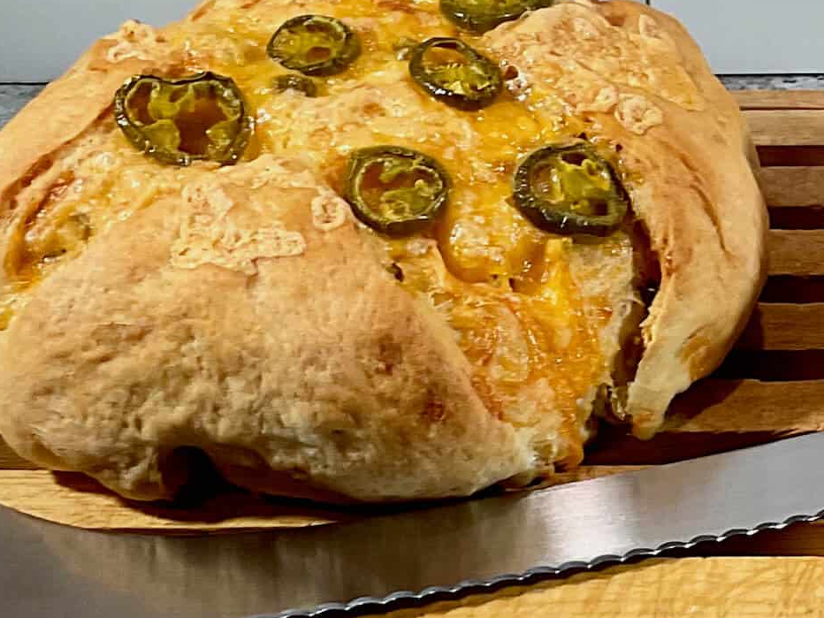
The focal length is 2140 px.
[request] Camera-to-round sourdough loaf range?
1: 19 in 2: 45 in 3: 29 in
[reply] 1: 19 in
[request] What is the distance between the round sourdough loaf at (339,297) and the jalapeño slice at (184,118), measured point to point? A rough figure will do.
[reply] 3 in.
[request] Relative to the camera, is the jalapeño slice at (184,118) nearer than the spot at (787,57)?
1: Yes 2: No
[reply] 1: Yes
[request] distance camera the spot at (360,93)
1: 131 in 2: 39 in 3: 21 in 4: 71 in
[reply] 3: 21 in
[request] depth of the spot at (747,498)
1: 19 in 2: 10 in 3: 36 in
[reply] 1: 19 in
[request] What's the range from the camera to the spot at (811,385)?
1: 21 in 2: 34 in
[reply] 1: 21 in
